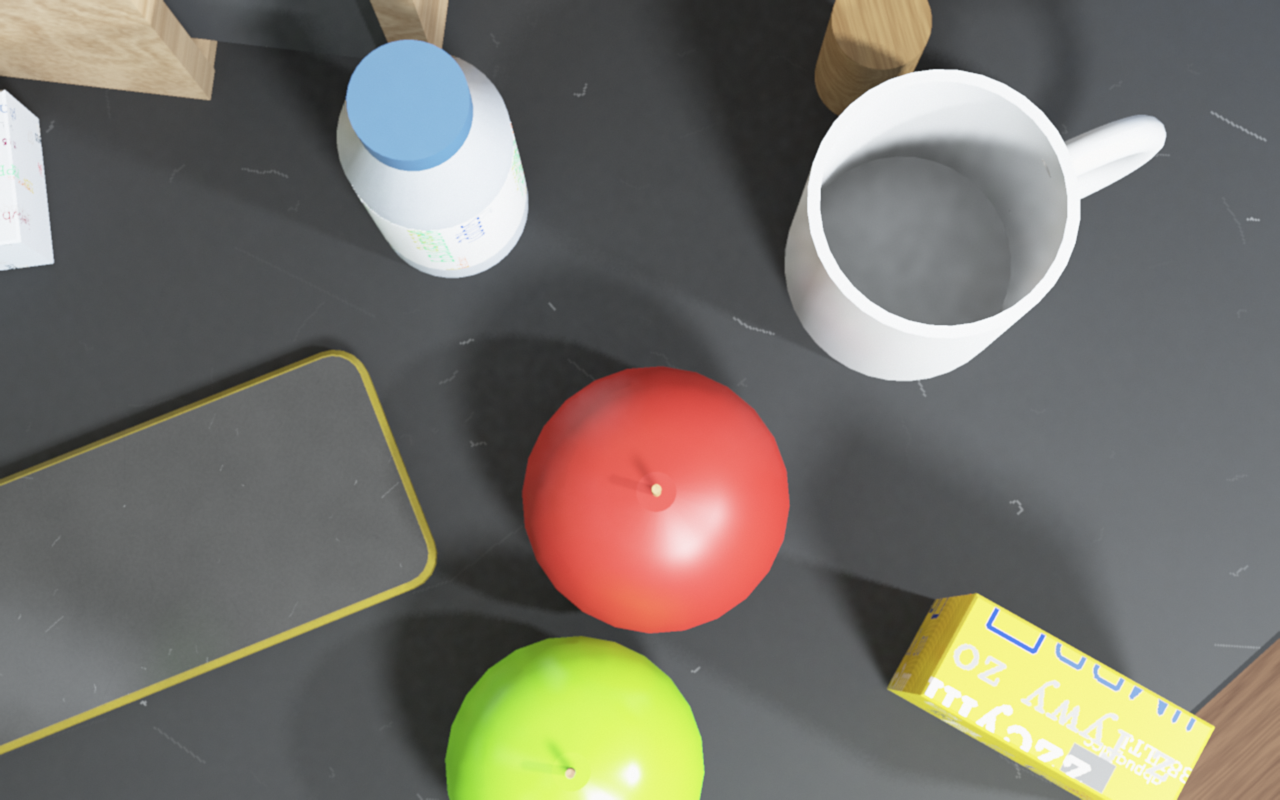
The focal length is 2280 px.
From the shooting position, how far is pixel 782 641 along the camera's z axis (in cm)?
67.3

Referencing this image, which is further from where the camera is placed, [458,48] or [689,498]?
[458,48]

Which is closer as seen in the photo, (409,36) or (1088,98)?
(409,36)

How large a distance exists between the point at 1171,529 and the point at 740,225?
157 millimetres

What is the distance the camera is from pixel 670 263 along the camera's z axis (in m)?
0.685

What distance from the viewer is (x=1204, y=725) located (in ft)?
1.925

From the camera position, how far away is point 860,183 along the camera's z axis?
68.3 centimetres

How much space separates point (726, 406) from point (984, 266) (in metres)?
0.105

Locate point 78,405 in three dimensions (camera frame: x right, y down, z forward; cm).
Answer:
(-16.7, 0.2, 68.0)

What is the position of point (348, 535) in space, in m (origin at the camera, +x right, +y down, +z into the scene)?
(-0.085, 0.040, 0.668)

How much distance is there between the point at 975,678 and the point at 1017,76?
20.0 cm

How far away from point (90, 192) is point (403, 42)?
0.170 metres

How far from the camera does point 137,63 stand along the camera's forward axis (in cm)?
65.3

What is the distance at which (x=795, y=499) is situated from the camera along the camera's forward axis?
26.66 inches

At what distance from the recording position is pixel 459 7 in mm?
693

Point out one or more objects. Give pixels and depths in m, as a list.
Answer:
- mug (942, 219): 0.682 m
- cylinder (869, 47): 0.627 m

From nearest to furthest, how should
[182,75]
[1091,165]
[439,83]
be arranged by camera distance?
[439,83]
[1091,165]
[182,75]

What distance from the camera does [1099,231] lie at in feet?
2.249
